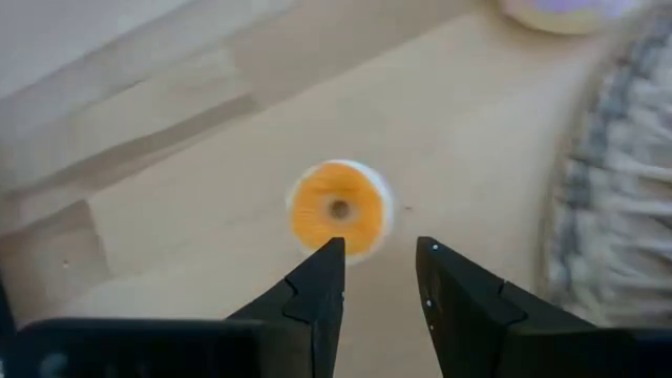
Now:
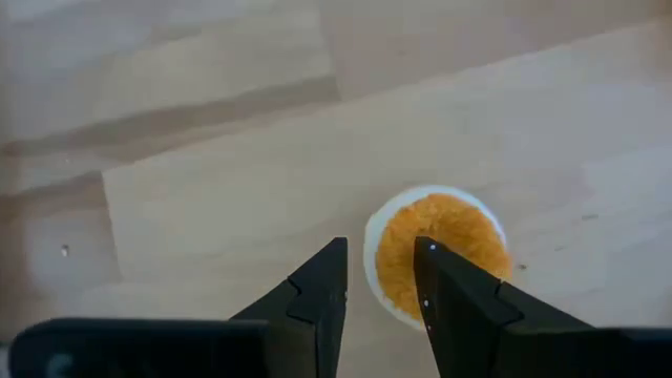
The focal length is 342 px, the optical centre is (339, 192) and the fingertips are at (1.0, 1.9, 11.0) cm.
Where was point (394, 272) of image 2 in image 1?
[311, 236]
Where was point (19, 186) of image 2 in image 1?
[21, 222]
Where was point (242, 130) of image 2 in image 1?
[188, 147]
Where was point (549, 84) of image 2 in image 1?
[412, 69]
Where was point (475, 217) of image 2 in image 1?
[357, 177]
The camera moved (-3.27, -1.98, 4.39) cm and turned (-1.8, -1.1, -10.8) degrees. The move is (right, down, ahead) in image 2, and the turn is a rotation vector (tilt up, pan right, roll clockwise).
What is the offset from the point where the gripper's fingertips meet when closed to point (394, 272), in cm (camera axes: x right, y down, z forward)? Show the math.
In image 1: (311, 236)
Lens distortion: small
With the camera's turn undone = (311, 236) rotated by (1.8, 1.1, 10.8) degrees = (311, 220)
Parallax in x = 311 - 394 = -83 px
Pixels from centre = 311 - 339 = -28 px
Depth = (focal length * move right - pixels from centre * move ahead) / parallax = (342 * (-3.27) - (-28) * 4.39) / (-83) = (-1118.34 - (-122.92)) / (-83) = -995.42 / (-83) = 12.0 cm
Right of the camera = (x - centre x) * depth / focal length = (394 - 339) * 12.0 / 342 = 1.9 cm
Down from the camera = (y - centre y) * depth / focal length = (272 - 192) * 12.0 / 342 = 2.8 cm
From the fingertips = (right, down, depth) - fingertips = (1.9, 2.8, 12.0) - (1.0, 1.9, 11.0) = (0.9, 0.9, 1.0) cm
Between the fingers? maybe
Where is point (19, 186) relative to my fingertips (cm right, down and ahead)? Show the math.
In image 1: (21, 222)
Lens distortion: small
With the camera's turn undone = (21, 222) rotated by (1.8, 1.1, 10.8) degrees = (34, 152)
Parallax in y = 152 - 186 = -34 px
Pixels from centre = 152 - 192 = -40 px
Depth = (focal length * move down - pixels from centre * move ahead) / parallax = (342 * (-1.98) - (-40) * 4.39) / (-34) = (-677.16 - (-175.6)) / (-34) = -501.56 / (-34) = 14.8 cm
Right of the camera: about -14.1 cm
Down from the camera: about -0.3 cm
From the fingertips = (right, down, depth) - fingertips = (-14.1, -0.3, 14.8) - (1.0, 1.9, 11.0) = (-15.1, -2.2, 3.8) cm
Between the fingers? no
